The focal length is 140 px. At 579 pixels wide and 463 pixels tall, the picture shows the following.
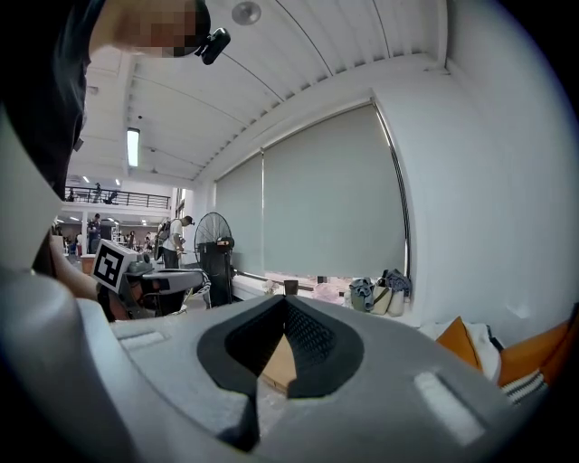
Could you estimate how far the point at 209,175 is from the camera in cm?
293.0

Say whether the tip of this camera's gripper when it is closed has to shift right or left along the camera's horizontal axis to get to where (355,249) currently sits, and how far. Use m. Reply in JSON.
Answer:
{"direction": "right", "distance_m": 0.668}

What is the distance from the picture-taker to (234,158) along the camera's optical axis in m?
2.30

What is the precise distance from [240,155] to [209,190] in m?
1.35

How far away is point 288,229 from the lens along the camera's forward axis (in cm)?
175.6

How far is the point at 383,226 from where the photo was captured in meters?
1.13

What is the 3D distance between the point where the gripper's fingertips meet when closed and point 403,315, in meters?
1.33

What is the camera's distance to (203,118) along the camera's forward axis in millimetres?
1503

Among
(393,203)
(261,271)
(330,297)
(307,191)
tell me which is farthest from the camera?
(261,271)

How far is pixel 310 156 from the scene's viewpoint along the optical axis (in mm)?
1562

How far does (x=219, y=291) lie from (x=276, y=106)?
270.1 centimetres

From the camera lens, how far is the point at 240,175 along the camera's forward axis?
94.52 inches

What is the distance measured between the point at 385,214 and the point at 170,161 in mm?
4071

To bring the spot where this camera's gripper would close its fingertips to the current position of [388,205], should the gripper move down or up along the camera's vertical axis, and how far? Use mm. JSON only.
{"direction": "up", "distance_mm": 282}

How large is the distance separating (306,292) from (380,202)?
1.28 m

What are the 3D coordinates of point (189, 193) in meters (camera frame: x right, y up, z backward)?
(-3.241, 1.183, -3.795)

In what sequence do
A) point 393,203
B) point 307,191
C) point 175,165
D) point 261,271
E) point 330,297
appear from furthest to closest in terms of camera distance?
point 175,165 > point 261,271 > point 307,191 > point 330,297 > point 393,203

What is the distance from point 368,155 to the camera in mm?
1182

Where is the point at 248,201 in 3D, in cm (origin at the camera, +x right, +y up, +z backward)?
(-69.2, 49.3, -223.3)

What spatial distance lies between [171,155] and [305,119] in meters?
2.83

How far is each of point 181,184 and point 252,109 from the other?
10.081 feet

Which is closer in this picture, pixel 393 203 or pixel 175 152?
pixel 393 203

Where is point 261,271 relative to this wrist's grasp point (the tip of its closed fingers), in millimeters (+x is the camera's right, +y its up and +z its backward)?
(-416, -590, -1938)

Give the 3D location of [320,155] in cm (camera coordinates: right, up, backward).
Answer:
(37.5, 89.7, -148.7)

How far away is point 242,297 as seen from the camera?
6.678ft
